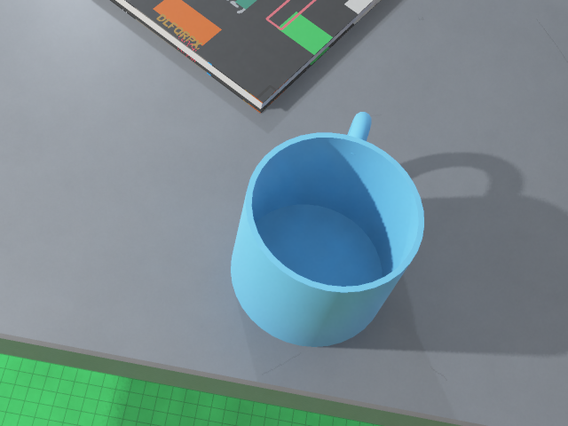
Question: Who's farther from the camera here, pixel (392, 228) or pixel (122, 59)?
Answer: Pixel (122, 59) is farther.

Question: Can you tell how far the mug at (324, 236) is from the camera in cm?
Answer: It's roughly 49.0 centimeters from the lens.

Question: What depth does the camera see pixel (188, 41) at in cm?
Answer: 53.4 centimeters, roughly.

